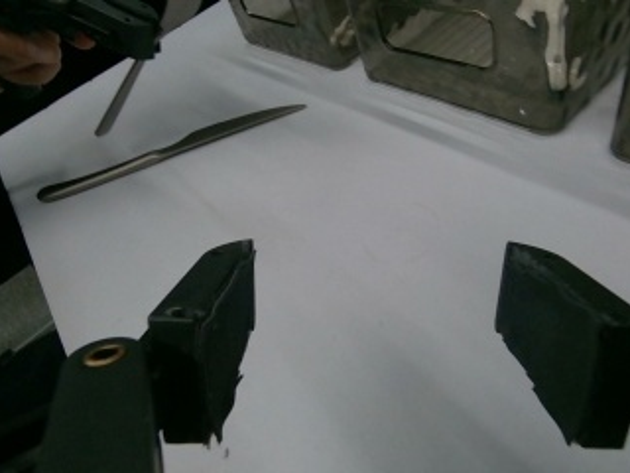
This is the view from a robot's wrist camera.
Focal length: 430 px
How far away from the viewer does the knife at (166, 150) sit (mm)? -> 341
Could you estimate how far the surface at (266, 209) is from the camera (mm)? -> 261
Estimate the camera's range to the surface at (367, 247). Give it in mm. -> 215
